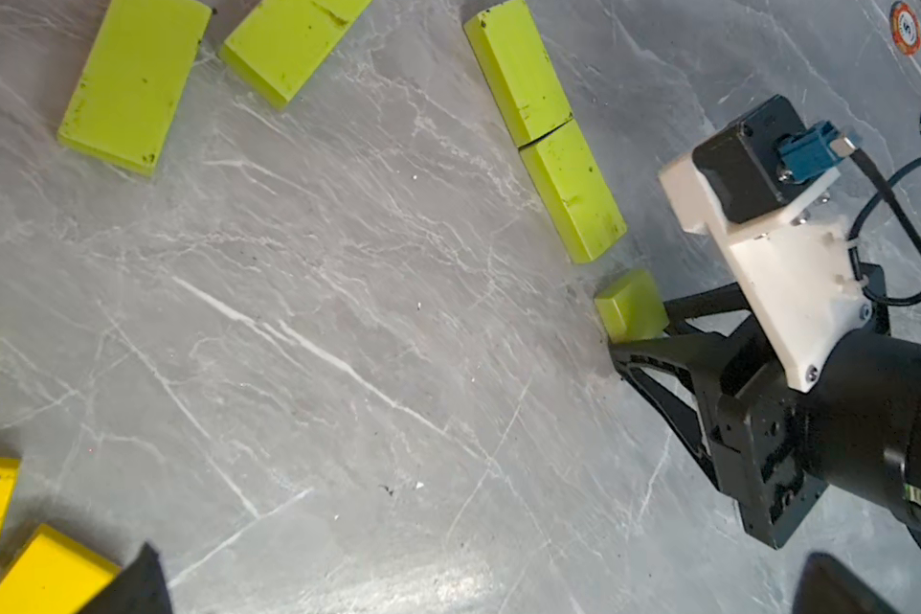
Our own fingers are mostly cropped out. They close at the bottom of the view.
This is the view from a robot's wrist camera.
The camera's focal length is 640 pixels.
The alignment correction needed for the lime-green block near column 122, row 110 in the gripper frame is 12.1 centimeters to the left and 2.4 centimeters up.
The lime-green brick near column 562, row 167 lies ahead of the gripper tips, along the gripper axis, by 22.3 centimeters.
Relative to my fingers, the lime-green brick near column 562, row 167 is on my right.
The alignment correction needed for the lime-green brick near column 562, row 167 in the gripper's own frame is 3.6 centimeters to the right and 2.6 centimeters down.
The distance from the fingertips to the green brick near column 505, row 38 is 24.1 centimeters.
